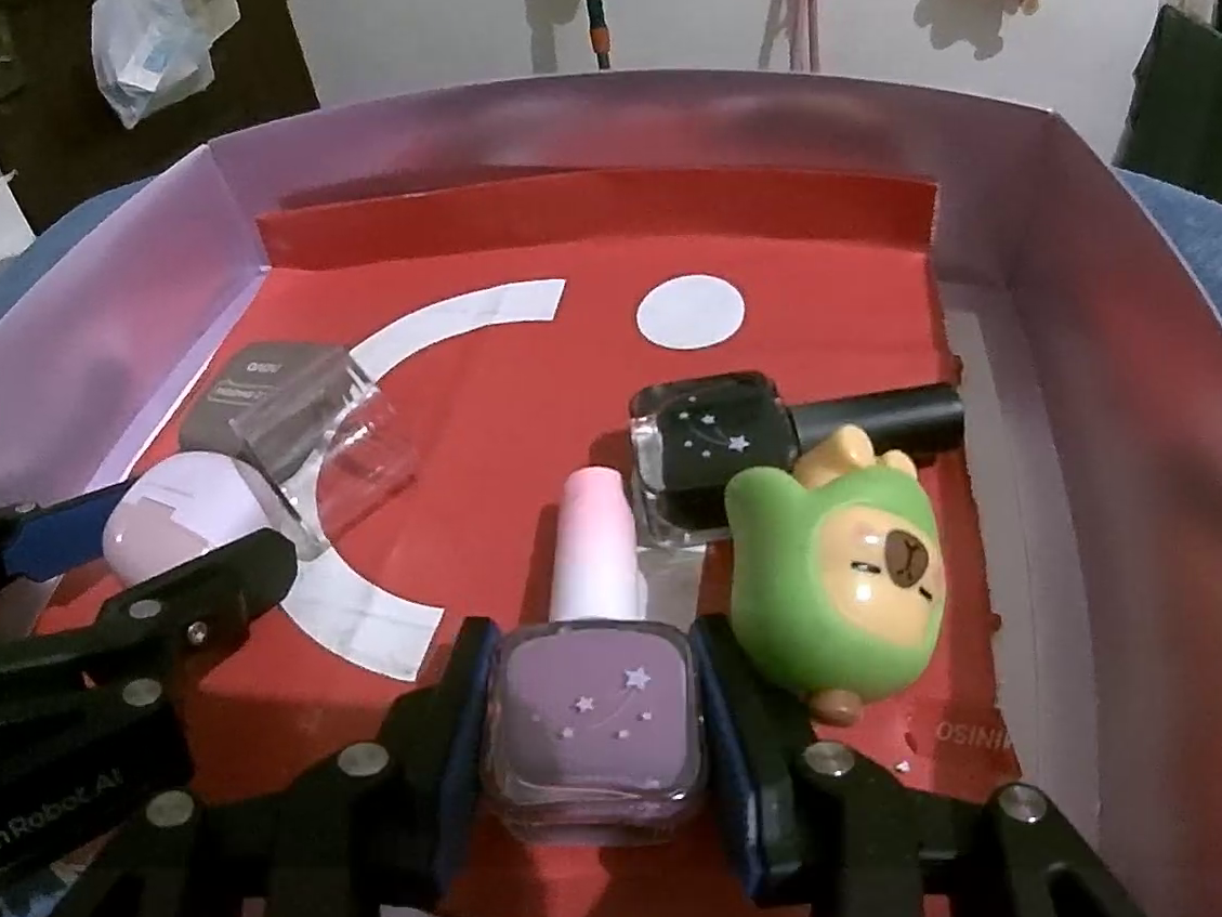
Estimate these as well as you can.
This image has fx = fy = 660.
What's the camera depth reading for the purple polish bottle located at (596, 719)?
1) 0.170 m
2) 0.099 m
2)
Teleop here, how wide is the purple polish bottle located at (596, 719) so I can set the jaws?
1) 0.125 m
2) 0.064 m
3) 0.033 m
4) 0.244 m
3)
